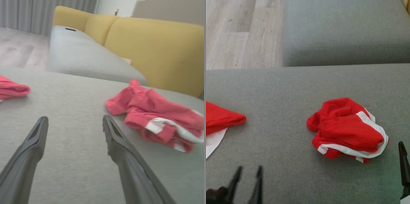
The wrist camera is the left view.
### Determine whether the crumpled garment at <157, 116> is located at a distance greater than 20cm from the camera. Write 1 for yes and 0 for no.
1

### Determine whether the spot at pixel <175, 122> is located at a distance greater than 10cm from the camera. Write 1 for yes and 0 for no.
1

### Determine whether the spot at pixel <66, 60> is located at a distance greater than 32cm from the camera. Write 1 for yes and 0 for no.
1

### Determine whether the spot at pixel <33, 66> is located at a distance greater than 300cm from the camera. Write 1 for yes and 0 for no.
0

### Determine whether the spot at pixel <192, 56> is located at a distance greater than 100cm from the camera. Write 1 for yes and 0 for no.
0

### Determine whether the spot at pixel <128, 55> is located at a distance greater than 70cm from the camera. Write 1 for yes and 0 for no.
1

